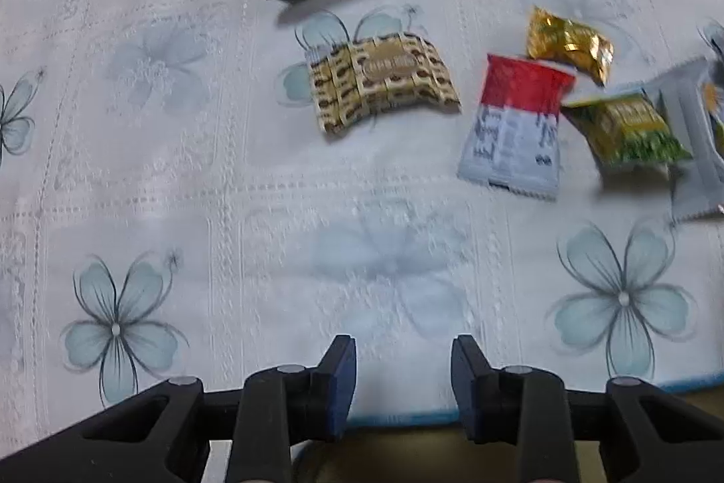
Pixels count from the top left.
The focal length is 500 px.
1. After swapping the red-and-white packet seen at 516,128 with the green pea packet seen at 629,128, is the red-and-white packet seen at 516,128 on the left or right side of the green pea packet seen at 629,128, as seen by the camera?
Right
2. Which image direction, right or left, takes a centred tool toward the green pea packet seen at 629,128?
Right
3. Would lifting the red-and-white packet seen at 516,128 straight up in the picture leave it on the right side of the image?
Yes
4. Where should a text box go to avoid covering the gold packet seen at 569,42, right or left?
Left
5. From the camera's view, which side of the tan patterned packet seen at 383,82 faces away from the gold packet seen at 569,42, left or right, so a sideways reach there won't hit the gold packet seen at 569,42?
Left
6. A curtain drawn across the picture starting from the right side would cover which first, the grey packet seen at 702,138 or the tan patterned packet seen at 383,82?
The grey packet
